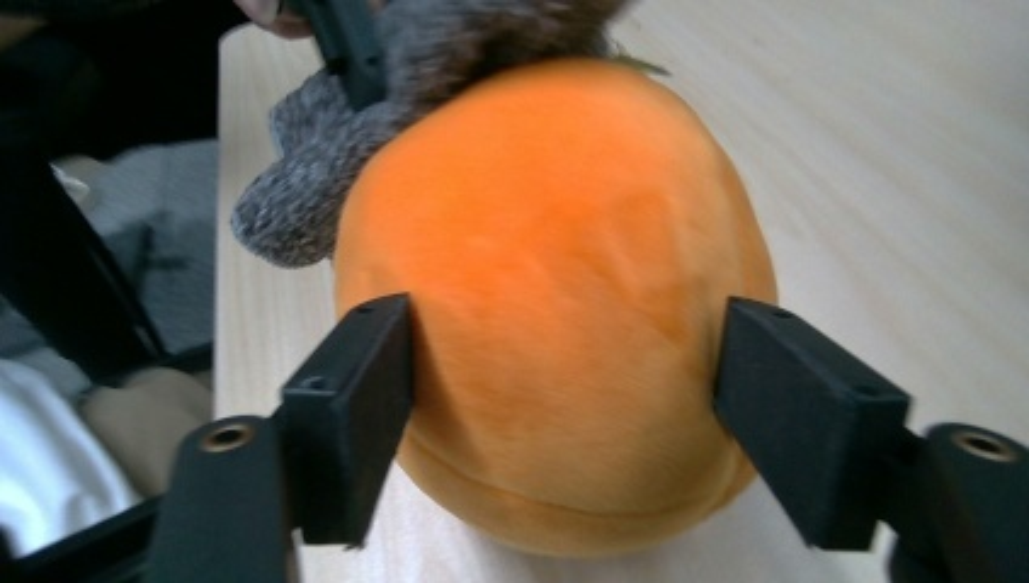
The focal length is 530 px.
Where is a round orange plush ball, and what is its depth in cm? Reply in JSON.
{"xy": [547, 212], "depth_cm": 10.7}
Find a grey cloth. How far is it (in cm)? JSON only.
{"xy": [452, 42], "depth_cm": 12.7}
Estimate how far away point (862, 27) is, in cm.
33.1
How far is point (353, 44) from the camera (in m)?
0.144
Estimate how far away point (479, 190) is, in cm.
11.2
